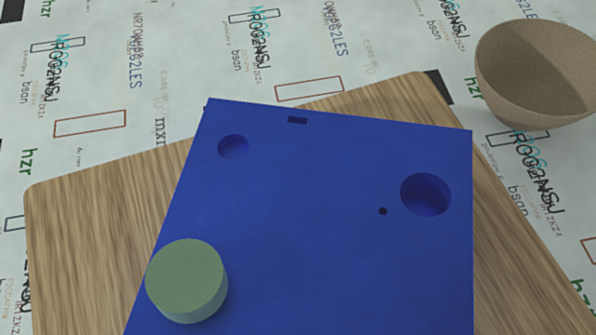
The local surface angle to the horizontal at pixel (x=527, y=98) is 0 degrees.
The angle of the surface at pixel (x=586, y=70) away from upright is 25 degrees.
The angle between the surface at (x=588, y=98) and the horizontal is 62 degrees.
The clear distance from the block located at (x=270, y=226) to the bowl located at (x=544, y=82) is 4 cm.
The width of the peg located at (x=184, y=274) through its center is 4 cm.
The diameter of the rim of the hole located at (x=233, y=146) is 2 cm.
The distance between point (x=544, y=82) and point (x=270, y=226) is 29 cm.
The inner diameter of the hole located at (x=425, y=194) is 3 cm.
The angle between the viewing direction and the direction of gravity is 33 degrees.
